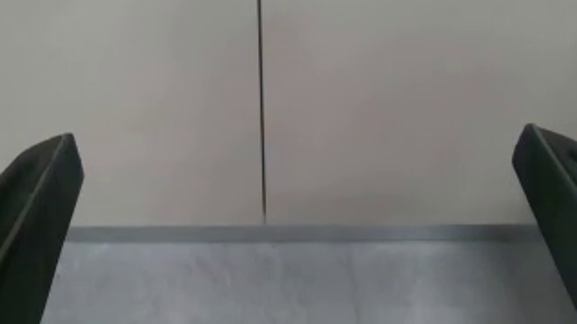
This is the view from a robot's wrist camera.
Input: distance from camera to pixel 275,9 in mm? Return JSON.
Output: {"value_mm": 510}
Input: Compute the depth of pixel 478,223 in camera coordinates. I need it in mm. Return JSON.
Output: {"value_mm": 761}
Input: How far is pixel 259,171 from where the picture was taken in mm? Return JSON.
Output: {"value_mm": 666}
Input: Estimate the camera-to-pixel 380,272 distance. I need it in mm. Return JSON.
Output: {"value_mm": 818}
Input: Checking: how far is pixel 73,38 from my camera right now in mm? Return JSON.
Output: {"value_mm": 517}
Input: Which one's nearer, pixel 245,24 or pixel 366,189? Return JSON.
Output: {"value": "pixel 245,24"}
